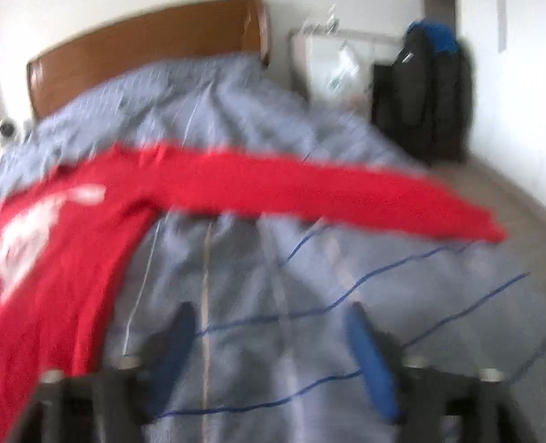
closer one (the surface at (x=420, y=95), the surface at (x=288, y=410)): the surface at (x=288, y=410)
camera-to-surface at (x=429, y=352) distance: 104 mm
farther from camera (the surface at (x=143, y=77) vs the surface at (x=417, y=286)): the surface at (x=143, y=77)
